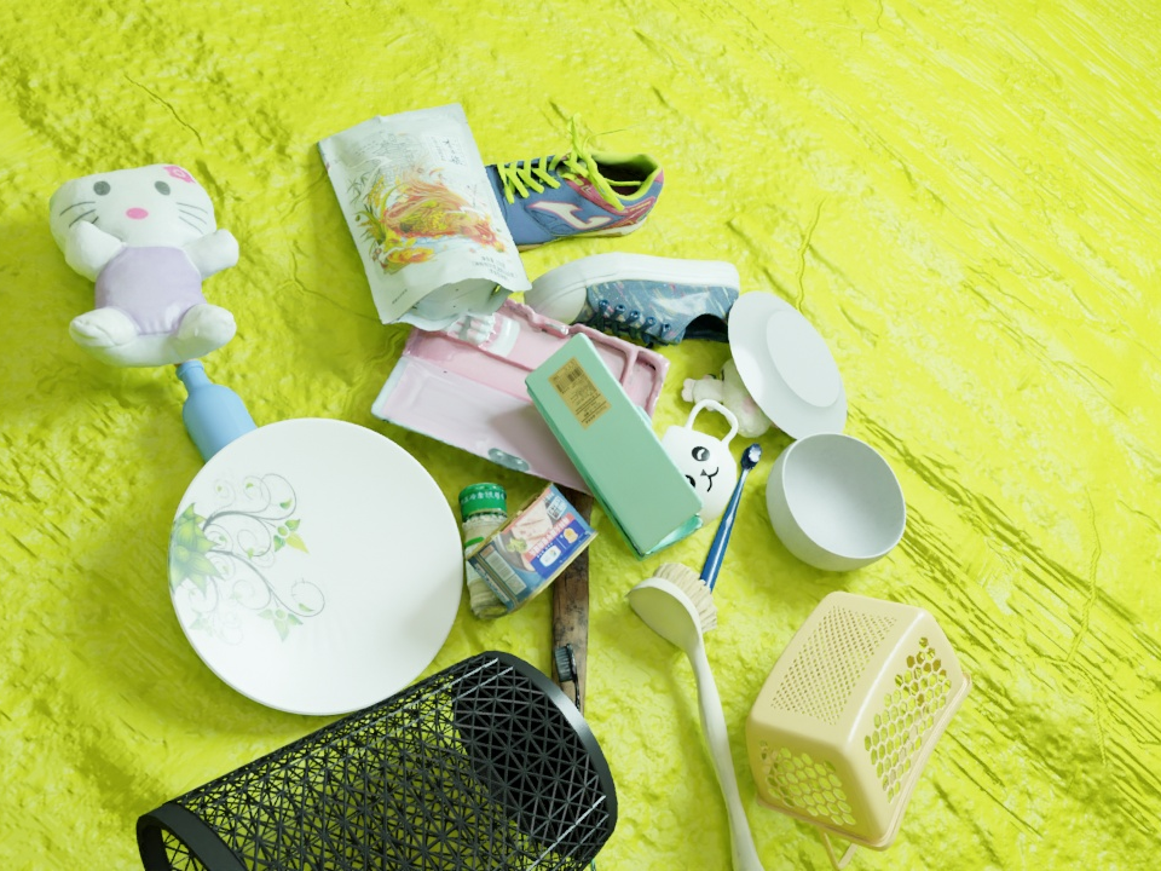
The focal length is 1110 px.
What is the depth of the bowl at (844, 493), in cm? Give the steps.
Opposite edges: (766, 502), (905, 502)
Actual size ≈ 13.2 cm
Apparent size = 905 - 766 = 139 px
Distance from the camera = focal length × actual size / apparent size = 1110 × 13.2 / 139 = 105.4 cm
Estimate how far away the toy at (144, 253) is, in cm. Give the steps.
Opposite edges: (147, 165), (147, 367)
Actual size ≈ 16.4 cm
Apparent size = 367 - 165 = 202 px
Distance from the camera = focal length × actual size / apparent size = 1110 × 16.4 / 202 = 90.1 cm
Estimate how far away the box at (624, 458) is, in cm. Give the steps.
Opposite edges: (553, 353), (677, 542)
Actual size ≈ 18.6 cm
Apparent size = √((677 - 553)² + (542 - 353)²) = 226 px
Distance from the camera = focal length × actual size / apparent size = 1110 × 18.6 / 226 = 91.4 cm
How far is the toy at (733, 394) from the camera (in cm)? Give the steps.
Opposite edges: (683, 382), (772, 427)
Actual size ≈ 9.7 cm
Apparent size = √((772 - 683)² + (427 - 382)²) = 100 px
Distance from the camera = focal length × actual size / apparent size = 1110 × 9.7 / 100 = 107.7 cm
